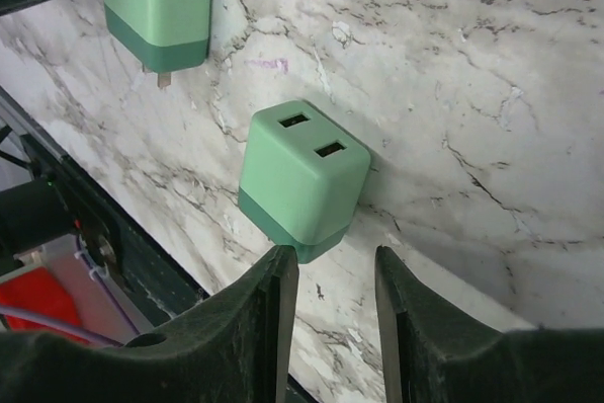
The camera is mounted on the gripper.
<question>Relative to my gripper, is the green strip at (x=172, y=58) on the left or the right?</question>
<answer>left</answer>
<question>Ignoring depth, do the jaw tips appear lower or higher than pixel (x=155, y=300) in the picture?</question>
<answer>The jaw tips are higher in the picture.</answer>
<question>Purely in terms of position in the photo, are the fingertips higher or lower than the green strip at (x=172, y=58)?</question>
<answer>The fingertips are lower in the photo.</answer>
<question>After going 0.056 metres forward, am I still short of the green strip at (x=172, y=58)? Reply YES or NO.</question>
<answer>YES</answer>
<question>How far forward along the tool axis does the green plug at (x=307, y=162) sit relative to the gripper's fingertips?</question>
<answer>That'd be 0.016 metres.</answer>
